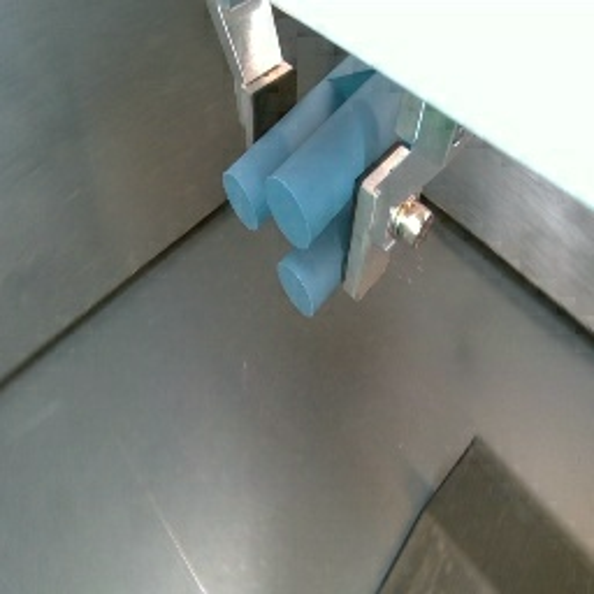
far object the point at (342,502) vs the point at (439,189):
The point at (439,189).
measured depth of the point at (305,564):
18.5 cm.
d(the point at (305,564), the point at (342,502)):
3.1 cm.
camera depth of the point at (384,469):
20.7 cm.
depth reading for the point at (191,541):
18.8 cm.
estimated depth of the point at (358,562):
18.6 cm.
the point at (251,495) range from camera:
19.8 cm.
